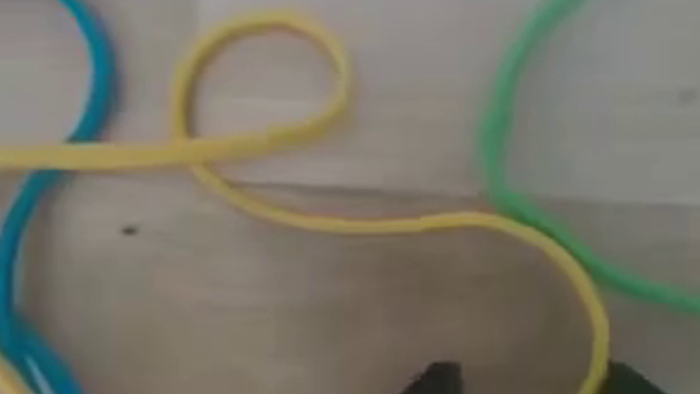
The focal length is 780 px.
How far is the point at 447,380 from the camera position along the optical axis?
0.303ft

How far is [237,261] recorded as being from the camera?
102mm

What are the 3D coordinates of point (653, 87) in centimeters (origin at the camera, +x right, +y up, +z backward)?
(3.8, 1.4, -9.4)

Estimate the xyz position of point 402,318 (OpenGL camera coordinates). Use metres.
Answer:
(0.007, -0.016, -0.100)

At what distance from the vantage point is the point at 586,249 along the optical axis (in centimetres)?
9.6

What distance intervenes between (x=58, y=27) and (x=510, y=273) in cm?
6.4

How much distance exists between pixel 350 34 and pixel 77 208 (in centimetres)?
4.1

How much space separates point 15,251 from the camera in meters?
0.105

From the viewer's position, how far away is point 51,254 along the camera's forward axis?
105 mm

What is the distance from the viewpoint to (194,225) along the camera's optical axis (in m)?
0.103

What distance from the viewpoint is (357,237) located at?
10.0 centimetres

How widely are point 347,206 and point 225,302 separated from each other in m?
0.020

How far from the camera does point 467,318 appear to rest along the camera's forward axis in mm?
99

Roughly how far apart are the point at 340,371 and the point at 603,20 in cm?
5.5

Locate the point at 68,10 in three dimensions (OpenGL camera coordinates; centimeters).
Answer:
(-3.4, 2.3, -10.4)

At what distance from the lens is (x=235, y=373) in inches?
4.06

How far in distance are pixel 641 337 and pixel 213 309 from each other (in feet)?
0.182
